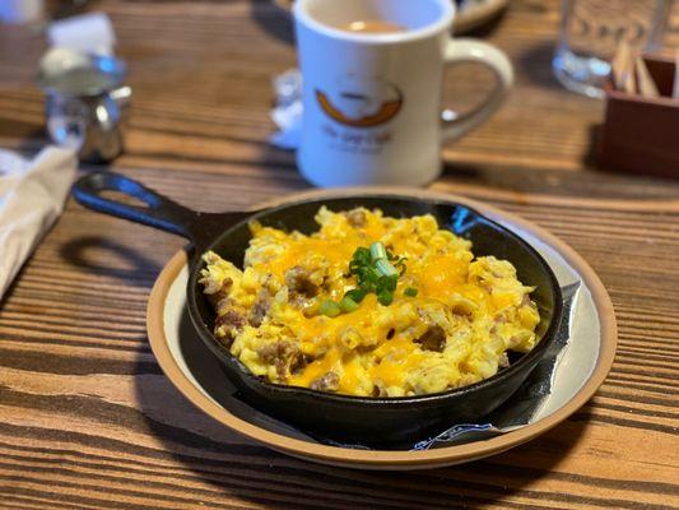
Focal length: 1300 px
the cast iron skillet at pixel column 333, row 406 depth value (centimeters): 56
